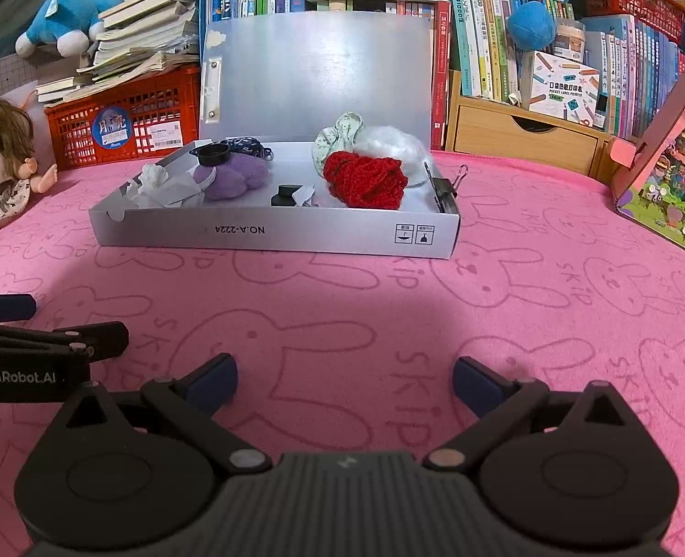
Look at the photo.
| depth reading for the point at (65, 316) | 17.8 cm. |
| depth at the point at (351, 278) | 21.7 cm. |
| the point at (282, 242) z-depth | 23.4 cm. |
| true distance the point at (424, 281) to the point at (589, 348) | 11.7 cm. |
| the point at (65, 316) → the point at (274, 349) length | 15.8 cm. |
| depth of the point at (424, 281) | 21.6 cm. |
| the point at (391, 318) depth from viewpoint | 18.9 cm. |
